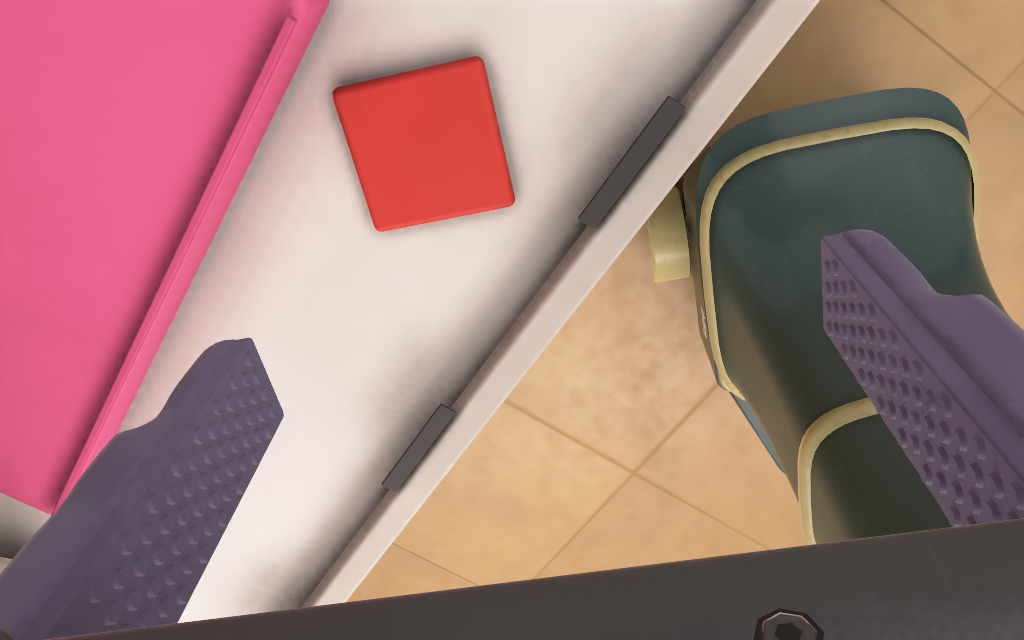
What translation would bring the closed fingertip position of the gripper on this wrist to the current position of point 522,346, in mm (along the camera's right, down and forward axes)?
(2, 12, 256)

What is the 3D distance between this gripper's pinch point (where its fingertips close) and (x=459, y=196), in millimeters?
244

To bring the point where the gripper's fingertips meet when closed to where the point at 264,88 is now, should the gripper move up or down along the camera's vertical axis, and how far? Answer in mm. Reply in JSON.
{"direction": "up", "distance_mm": 98}

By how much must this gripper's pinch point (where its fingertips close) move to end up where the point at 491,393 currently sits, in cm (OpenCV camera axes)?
(-1.5, 3.8, 27.1)

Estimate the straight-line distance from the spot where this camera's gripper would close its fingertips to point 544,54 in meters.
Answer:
0.24

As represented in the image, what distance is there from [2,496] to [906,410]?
1.854 ft

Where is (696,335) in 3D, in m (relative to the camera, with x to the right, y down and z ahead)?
(0.334, 0.028, 1.393)

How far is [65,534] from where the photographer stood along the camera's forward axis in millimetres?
107

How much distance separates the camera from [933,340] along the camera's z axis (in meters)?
0.10

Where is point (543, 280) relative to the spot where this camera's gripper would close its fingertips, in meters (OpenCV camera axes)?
(0.013, -0.024, 0.263)

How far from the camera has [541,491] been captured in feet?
5.18

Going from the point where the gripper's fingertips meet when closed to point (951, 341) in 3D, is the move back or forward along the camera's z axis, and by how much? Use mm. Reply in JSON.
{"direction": "back", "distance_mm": 50}

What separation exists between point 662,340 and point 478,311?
1019 millimetres

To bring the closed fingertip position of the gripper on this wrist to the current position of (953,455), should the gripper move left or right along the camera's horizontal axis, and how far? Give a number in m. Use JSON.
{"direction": "right", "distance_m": 0.052}

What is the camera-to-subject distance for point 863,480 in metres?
0.69

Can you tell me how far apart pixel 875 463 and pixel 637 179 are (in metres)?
0.47

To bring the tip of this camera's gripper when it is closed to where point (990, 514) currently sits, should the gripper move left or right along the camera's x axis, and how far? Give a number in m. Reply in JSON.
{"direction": "right", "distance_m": 0.051}

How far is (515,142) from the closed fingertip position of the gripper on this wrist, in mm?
245

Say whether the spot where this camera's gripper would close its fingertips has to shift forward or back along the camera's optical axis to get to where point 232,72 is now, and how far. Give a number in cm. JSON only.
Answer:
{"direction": "forward", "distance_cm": 16.8}

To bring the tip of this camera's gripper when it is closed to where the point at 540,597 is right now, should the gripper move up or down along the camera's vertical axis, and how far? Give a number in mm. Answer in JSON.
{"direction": "down", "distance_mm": 20}
